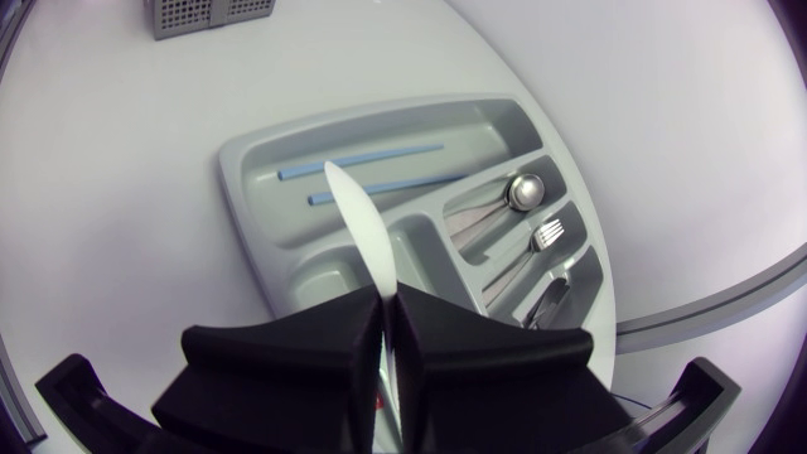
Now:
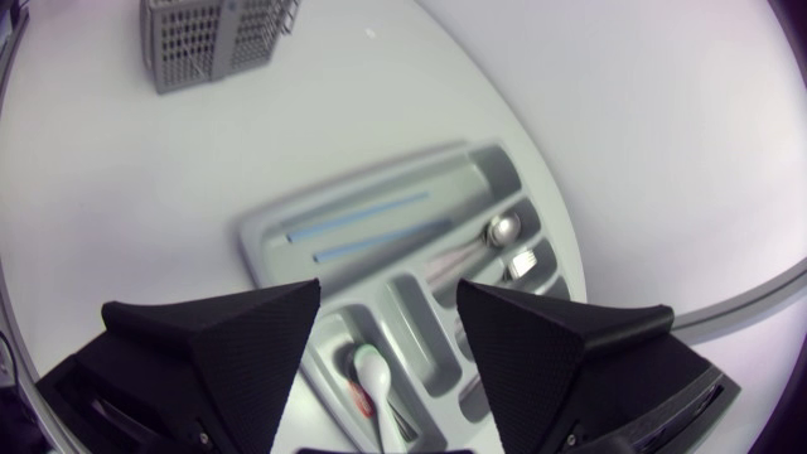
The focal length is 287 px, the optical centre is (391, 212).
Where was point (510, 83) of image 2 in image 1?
[520, 59]
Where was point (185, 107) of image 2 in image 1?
[181, 51]
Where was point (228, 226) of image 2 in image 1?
[210, 156]
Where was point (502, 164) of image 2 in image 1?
[518, 119]
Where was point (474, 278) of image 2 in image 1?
[499, 237]
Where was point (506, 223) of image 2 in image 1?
[528, 185]
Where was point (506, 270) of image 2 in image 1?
[532, 238]
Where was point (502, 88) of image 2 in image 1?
[513, 64]
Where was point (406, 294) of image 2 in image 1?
[420, 248]
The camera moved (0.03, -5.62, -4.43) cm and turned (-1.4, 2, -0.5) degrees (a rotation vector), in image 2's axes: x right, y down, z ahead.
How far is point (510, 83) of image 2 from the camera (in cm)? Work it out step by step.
Match in image 1: (520, 59)
Lens distortion: too large to triangulate
Estimated depth ≈ 57.3 cm
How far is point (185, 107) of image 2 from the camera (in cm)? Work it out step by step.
Match in image 1: (181, 51)
Lens distortion: too large to triangulate
Estimated depth ≈ 22.3 cm
